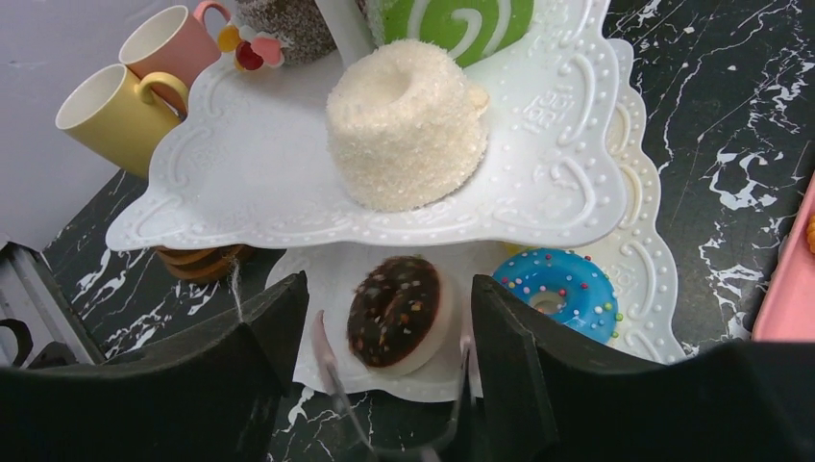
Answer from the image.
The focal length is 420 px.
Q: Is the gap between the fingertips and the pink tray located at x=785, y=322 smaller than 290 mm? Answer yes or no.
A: yes
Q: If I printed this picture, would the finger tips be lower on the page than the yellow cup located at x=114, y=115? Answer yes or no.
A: yes
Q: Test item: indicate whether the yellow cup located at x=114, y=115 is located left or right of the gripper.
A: left
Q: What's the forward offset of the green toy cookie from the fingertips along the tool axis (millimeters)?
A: 64
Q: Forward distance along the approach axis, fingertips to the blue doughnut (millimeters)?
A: 39
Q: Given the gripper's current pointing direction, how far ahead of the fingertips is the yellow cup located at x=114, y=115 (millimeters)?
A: 232
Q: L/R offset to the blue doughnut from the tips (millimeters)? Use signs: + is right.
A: 78
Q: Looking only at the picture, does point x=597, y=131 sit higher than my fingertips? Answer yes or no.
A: yes
